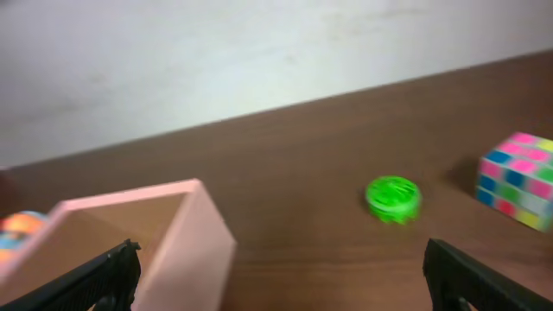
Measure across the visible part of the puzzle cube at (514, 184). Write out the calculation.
Actual size ~ 8.1 cm
Edges: (514, 134), (514, 218)
Size in pixels = 218 - 134 = 84 px
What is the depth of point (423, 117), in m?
0.44
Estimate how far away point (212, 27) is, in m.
0.58
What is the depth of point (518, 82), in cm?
45.0
